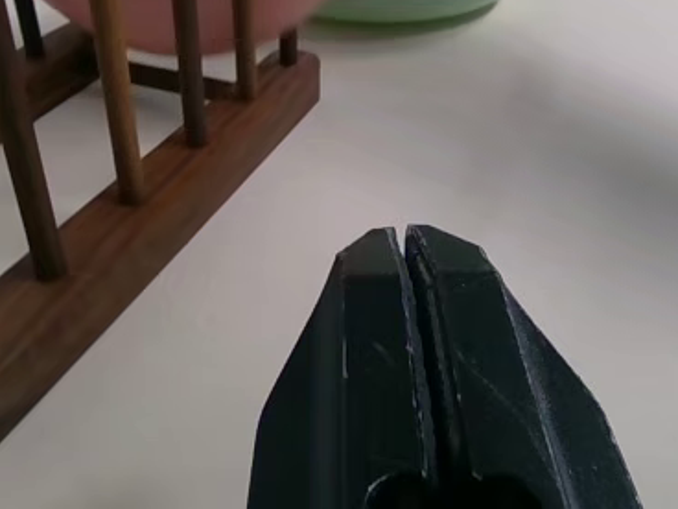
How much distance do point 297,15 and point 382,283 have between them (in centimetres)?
20.5

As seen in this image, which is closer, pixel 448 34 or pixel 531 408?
pixel 531 408

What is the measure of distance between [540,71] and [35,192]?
0.820 ft

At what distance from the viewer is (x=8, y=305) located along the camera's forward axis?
180 mm

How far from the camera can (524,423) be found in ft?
0.213

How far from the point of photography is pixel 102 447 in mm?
171

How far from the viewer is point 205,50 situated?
0.277m

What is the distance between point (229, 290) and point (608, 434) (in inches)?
6.24

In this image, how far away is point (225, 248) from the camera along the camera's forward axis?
9.06 inches

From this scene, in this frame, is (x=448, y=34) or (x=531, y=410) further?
(x=448, y=34)

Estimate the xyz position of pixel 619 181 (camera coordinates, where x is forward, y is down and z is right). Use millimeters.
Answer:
(267, -27, 104)

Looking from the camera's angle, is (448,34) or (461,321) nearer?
(461,321)

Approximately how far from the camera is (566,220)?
246 mm

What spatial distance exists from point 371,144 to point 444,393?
8.77 inches

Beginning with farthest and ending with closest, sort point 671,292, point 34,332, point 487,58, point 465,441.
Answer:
1. point 487,58
2. point 671,292
3. point 34,332
4. point 465,441

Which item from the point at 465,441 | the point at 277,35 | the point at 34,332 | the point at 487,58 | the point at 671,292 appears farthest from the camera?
the point at 487,58

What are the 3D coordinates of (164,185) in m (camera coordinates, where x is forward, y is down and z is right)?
(0.226, -0.022, -0.054)

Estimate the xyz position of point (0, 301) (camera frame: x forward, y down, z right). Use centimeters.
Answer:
(18.1, 1.2, -8.4)

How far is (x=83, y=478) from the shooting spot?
0.164 meters

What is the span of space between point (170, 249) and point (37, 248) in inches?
1.88

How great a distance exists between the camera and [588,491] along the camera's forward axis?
6.2cm

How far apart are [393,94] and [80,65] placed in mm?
137

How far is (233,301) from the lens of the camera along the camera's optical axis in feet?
0.693
